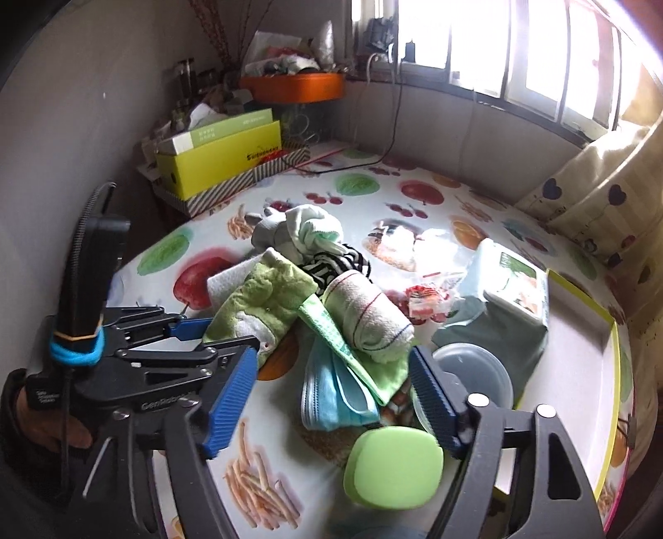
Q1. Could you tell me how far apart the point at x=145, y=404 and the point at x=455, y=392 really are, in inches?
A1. about 5.4 in

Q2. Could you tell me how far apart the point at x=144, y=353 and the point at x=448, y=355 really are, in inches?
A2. about 7.6 in

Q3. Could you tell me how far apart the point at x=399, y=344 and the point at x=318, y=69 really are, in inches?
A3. about 25.9 in

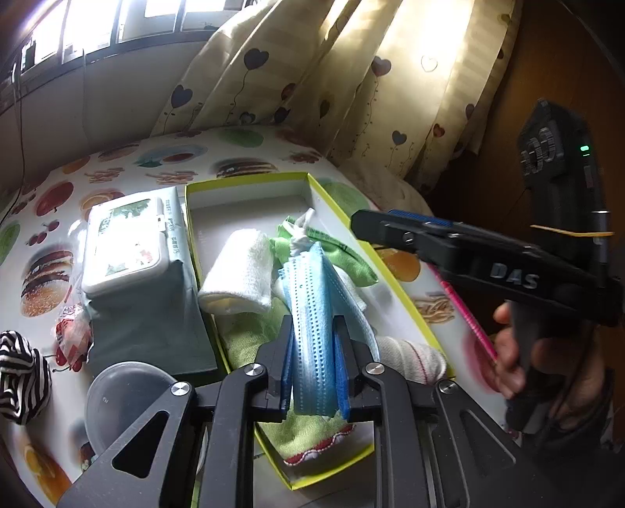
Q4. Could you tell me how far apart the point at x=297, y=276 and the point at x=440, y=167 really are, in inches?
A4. about 34.2 in

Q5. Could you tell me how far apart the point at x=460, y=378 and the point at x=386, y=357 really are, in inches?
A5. about 4.9 in

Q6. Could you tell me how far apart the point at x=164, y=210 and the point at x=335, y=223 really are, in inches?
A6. about 6.9 in

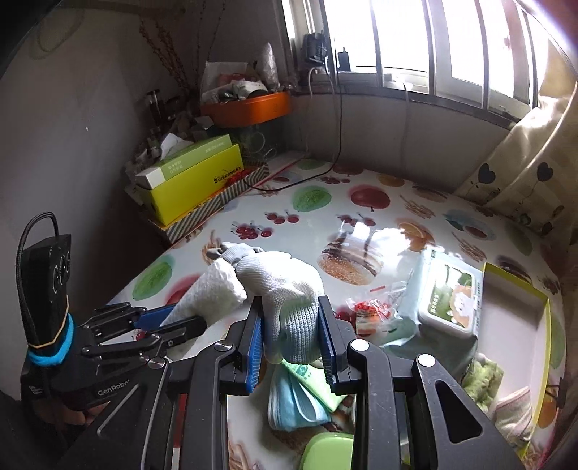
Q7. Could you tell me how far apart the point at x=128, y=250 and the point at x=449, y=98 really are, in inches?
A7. about 56.4 in

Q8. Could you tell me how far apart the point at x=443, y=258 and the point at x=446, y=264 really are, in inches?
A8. about 0.5 in

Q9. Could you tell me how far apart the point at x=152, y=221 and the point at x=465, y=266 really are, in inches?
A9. about 24.0 in

